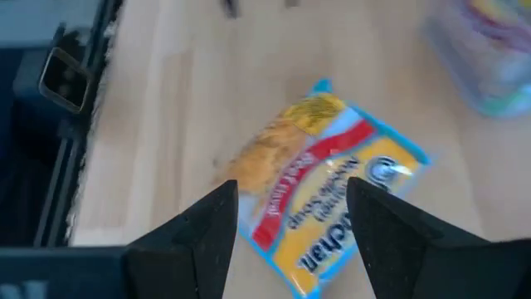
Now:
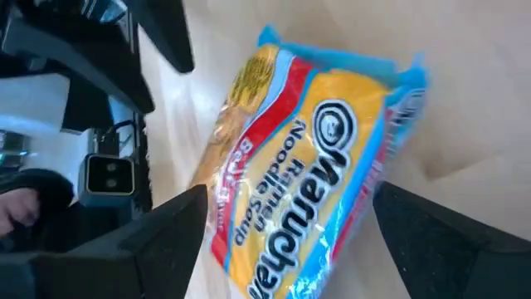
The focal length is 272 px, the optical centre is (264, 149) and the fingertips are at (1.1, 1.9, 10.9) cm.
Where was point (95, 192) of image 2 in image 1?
[50, 90]
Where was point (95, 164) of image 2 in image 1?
[54, 65]
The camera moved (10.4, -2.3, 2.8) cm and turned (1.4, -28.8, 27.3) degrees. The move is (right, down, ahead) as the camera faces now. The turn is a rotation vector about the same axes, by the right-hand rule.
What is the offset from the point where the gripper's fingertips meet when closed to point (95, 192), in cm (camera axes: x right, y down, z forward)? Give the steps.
Match in image 1: (50, 90)
Lens distortion: small
Corrected for the turn = (50, 90) rotated by (-1.4, 28.8, -27.3) degrees = (215, 163)
Disparity in x = 215 - 95 = 120 px
Pixels from centre = 215 - 264 = -49 px
Depth = (focal length · move right - pixels from centre · move ahead) / disparity = (272 · 10.4 - (-49) · 2.8) / 120 = (2828.8 - (-137.2)) / 120 = 2966 / 120 = 24.7 cm
Right of the camera ≈ -15.5 cm
Down from the camera ≈ 4.0 cm
Offset = (right, down, depth) - fingertips = (-15.5, 4.0, 24.7) - (1.1, 1.9, 10.9) = (-16.6, 2.1, 13.8) cm
Would the fingertips close on that exact spot? no
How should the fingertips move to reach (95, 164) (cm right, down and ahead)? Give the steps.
Match in image 1: (54, 65)
Lens distortion: small
Corrected for the turn = (54, 65) rotated by (-1.4, 28.8, -27.3) degrees = (209, 144)
Disparity in x = 209 - 95 = 114 px
Pixels from centre = 209 - 264 = -55 px
Depth = (focal length · move right - pixels from centre · move ahead) / disparity = (272 · 10.4 - (-55) · 2.8) / 114 = (2828.8 - (-154)) / 114 = 2982.8 / 114 = 26.2 cm
Right of the camera ≈ -16.5 cm
Down from the camera ≈ 1.5 cm
Offset = (right, down, depth) - fingertips = (-16.5, 1.5, 26.2) - (1.1, 1.9, 10.9) = (-17.6, -0.4, 15.3) cm
Would the fingertips close on that exact spot? no
